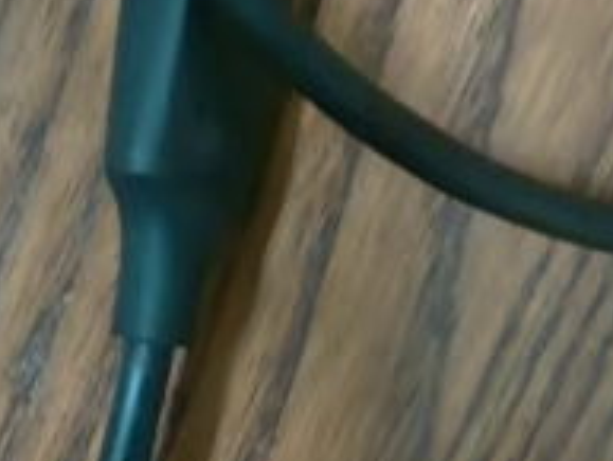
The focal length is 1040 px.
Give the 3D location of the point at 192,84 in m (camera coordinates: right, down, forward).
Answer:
(-0.009, -0.011, 0.082)

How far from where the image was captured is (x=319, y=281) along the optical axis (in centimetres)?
9.5

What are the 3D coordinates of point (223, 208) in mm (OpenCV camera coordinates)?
(-7, -2, 85)

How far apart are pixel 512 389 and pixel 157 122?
43mm

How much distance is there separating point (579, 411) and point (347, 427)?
0.022m

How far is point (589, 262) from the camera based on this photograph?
0.102 meters

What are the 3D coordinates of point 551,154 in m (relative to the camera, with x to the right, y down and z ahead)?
(0.021, -0.007, 0.101)

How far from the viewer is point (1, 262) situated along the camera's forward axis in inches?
3.42

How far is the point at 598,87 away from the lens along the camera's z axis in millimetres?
102

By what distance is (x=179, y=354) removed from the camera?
0.092m

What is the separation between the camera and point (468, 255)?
0.099 m

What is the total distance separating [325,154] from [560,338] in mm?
28

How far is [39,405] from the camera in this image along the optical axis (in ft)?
0.290

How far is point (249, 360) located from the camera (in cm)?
9.4

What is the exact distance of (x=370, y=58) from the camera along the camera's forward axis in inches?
3.76

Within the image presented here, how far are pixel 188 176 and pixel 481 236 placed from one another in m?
0.030

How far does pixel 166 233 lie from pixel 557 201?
0.116ft
